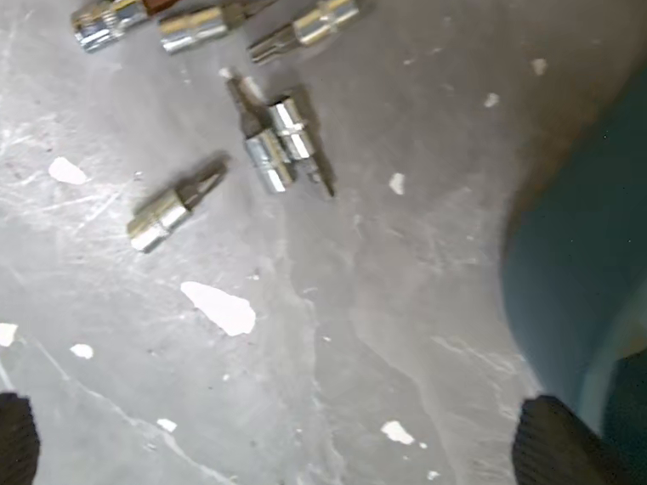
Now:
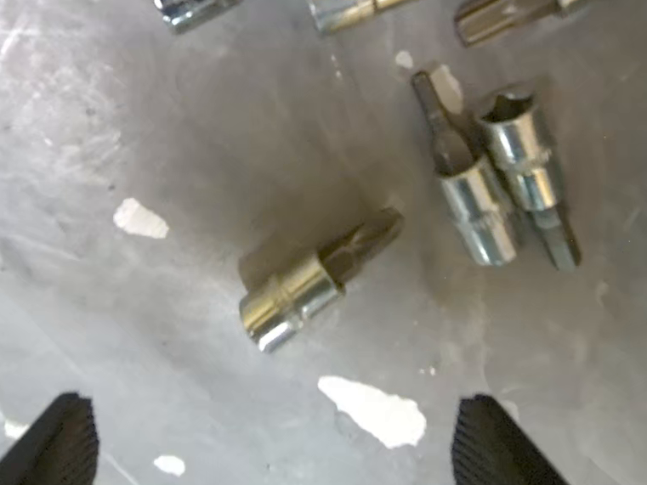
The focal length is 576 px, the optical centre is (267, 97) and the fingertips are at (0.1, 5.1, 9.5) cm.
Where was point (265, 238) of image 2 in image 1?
[144, 183]
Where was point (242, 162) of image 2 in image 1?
[130, 133]
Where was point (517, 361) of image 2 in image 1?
[310, 270]
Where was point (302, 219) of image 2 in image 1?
[166, 170]
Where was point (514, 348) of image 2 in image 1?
[307, 261]
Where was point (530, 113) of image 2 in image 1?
[291, 100]
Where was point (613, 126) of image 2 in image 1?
[350, 114]
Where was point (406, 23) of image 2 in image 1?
[225, 52]
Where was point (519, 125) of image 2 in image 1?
[283, 107]
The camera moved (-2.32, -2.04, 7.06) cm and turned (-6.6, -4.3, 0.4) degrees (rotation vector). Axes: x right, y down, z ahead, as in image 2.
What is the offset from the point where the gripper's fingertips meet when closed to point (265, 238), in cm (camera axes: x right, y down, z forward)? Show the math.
In image 1: (144, 183)
Lens distortion: small
Without the rotation = (144, 183) rotated by (6.6, 4.3, -0.4) degrees = (190, 116)
Parallax in y = 116 - 238 = -122 px
Pixels from centre = 116 - 97 = 19 px
Depth = (focal length · move down - pixels from centre · move ahead) / parallax = (576 · (-2.04) - 19 · 7.06) / (-122) = (-1175.04 - 134.14) / (-122) = -1309.18 / (-122) = 10.7 cm
Right of the camera = (x - centre x) · depth / focal length = (265 - 267) · 10.7 / 576 = 0.0 cm
Down from the camera = (y - centre y) · depth / focal length = (238 - 97) · 10.7 / 576 = 2.6 cm
From the fingertips = (right, down, depth) - fingertips = (0.0, 2.6, 10.7) - (0.1, 5.1, 9.5) = (-0.1, -2.5, 1.2) cm
Is that point where the fingertips would close? no
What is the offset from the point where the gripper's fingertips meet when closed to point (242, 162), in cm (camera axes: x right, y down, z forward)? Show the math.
In image 1: (130, 133)
Lens distortion: small
Without the rotation = (130, 133) rotated by (6.6, 4.3, -0.4) degrees = (175, 67)
Parallax in y = 67 - 162 = -95 px
Pixels from centre = 67 - 97 = -30 px
Depth = (focal length · move down - pixels from centre · move ahead) / parallax = (576 · (-2.04) - (-30) · 7.06) / (-95) = (-1175.04 - (-211.8)) / (-95) = -963.24 / (-95) = 10.1 cm
Right of the camera = (x - centre x) · depth / focal length = (242 - 267) · 10.1 / 576 = -0.4 cm
Down from the camera = (y - centre y) · depth / focal length = (162 - 97) · 10.1 / 576 = 1.1 cm
From the fingertips = (right, down, depth) - fingertips = (-0.4, 1.1, 10.1) - (0.1, 5.1, 9.5) = (-0.5, -4.0, 0.6) cm
Is that point where the fingertips would close? no
